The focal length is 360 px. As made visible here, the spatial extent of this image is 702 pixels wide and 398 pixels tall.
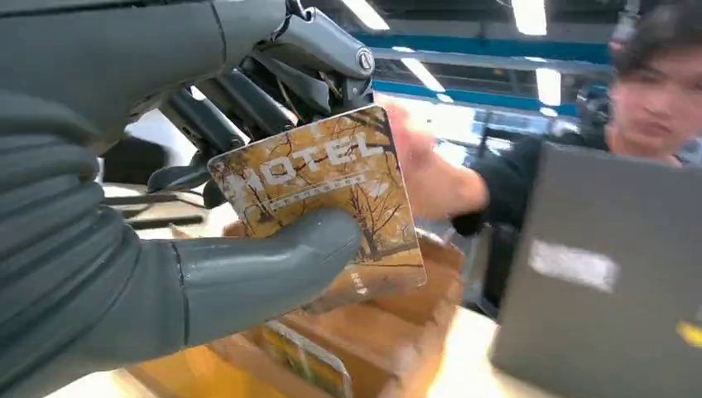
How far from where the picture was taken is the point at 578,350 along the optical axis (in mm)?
344

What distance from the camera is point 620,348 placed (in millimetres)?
325

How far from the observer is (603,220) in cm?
31.3

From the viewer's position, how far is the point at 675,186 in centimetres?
28.5

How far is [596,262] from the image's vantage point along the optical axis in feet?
1.058

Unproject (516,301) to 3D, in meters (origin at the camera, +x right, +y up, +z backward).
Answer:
(0.165, -0.104, -0.366)

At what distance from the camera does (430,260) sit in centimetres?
29.0

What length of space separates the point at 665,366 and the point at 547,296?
106mm

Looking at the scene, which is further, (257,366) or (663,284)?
(663,284)

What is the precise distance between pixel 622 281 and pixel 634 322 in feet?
0.127

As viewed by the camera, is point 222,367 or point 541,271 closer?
point 222,367

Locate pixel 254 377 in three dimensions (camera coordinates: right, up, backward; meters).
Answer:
(-0.059, -0.101, -0.202)

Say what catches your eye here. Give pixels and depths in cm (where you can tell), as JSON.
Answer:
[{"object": "wooden compartment box", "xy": [389, 332], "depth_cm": 27.5}, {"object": "brown-and-yellow card", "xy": [331, 191]}]

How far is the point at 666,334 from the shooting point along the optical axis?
0.306 m

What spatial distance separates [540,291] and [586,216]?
8.6 cm

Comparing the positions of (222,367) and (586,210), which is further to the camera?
(586,210)

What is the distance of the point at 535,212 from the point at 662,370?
17.4 centimetres

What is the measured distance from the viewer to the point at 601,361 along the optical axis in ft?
1.100
